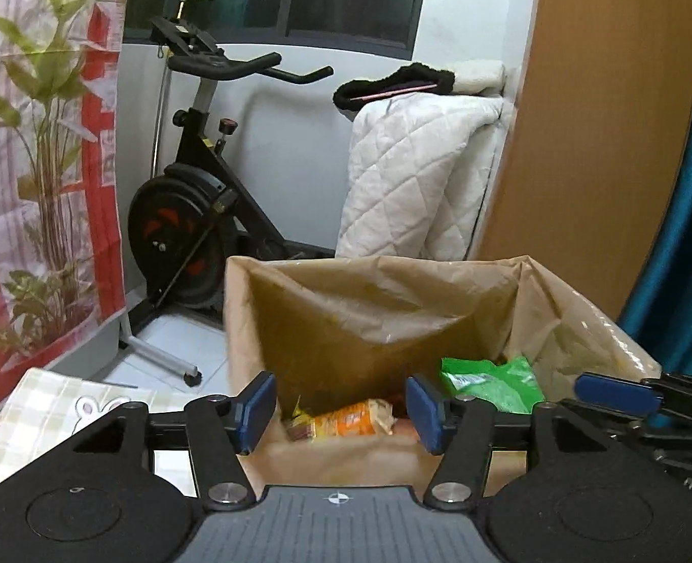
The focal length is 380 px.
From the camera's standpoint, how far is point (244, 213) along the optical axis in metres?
1.101

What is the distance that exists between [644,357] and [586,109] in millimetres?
430

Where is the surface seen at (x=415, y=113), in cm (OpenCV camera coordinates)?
(14.7, -35.2, 73.8)

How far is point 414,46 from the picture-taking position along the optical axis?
40.68 inches

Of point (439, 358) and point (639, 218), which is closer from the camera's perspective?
point (439, 358)

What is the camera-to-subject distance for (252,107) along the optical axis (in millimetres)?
1245

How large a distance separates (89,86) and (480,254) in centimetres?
92.4

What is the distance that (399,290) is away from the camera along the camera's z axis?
344 millimetres

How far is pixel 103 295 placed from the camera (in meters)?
0.913

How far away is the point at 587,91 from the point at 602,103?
3.2cm

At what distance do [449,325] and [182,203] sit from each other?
1000 mm

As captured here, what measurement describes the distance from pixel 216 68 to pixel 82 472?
0.881 meters

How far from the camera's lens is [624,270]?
552mm

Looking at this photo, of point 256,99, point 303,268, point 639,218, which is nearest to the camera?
point 303,268

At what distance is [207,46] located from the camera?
0.959 meters

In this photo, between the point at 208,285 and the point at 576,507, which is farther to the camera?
the point at 208,285

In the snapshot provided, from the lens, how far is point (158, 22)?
81.0cm

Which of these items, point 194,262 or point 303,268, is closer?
point 303,268

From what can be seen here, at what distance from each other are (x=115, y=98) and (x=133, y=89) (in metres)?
0.492

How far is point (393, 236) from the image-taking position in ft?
2.522

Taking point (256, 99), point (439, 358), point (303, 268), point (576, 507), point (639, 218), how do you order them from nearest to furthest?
1. point (576, 507)
2. point (303, 268)
3. point (439, 358)
4. point (639, 218)
5. point (256, 99)

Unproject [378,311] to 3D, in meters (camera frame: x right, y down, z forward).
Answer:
(0.030, 0.027, 0.343)

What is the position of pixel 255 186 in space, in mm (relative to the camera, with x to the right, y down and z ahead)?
(-336, -355, 1357)
